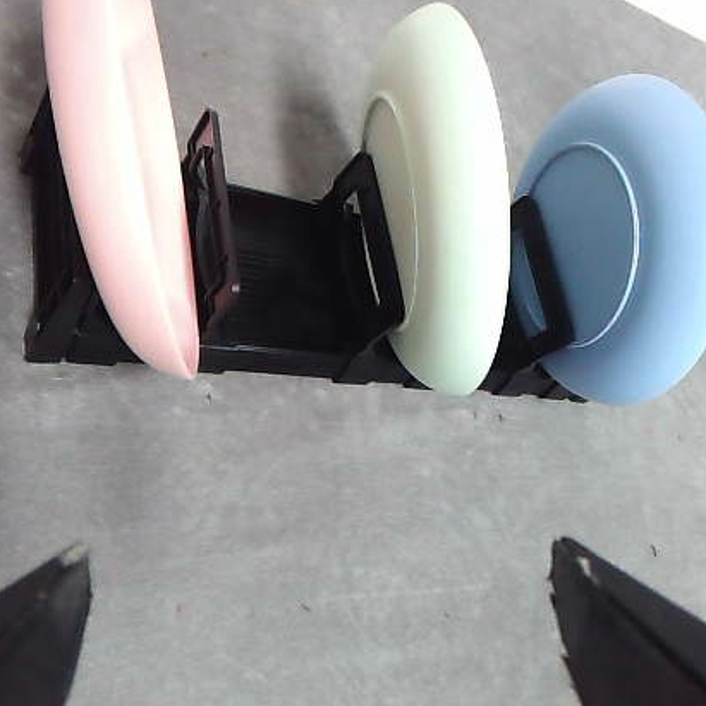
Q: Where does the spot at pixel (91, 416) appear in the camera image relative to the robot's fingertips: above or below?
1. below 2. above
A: 2
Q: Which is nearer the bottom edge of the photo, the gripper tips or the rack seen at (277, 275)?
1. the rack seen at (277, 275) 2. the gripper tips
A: 2
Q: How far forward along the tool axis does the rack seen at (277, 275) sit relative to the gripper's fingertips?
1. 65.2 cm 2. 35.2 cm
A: 2
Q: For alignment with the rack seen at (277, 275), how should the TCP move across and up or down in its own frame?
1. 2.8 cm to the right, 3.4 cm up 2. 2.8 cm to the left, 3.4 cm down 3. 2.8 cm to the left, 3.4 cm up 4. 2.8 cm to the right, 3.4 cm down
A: 2
